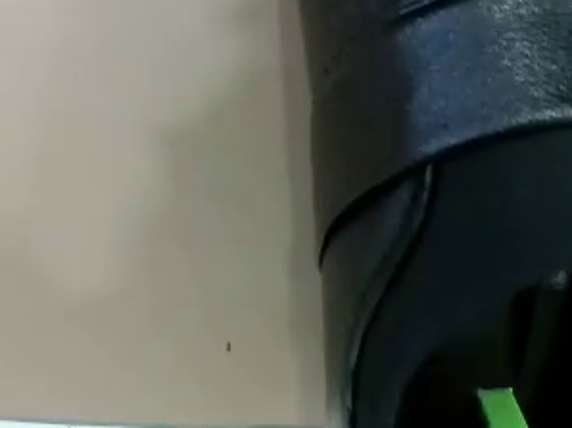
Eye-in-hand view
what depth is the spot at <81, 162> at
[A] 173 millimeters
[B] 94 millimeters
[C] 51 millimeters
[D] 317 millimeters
A
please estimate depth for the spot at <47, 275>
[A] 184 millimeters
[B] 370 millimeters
A
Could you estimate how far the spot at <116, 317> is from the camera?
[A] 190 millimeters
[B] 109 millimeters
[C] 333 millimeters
A
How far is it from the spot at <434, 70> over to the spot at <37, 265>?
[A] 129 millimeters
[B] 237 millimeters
A
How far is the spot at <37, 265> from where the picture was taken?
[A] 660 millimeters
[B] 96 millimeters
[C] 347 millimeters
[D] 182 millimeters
D
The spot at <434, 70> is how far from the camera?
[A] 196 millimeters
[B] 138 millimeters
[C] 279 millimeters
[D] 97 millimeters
D
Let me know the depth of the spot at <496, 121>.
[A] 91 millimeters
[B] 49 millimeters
A
